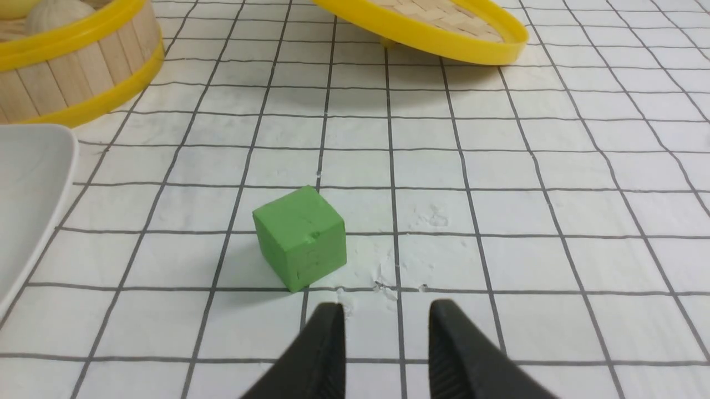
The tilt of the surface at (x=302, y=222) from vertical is 88 degrees.
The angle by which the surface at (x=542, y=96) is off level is 0 degrees.
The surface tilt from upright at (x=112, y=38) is 5 degrees.
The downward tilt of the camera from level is 43 degrees.
